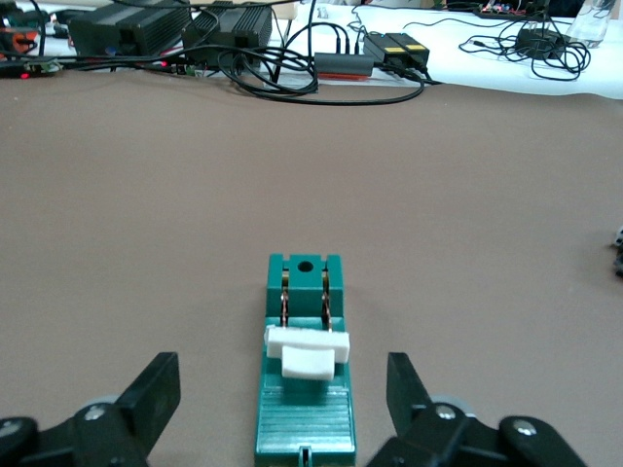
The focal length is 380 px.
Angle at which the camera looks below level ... 40 deg
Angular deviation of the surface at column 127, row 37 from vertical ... 10 deg
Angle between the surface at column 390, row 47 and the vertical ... 87 deg
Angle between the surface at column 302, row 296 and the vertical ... 24 deg
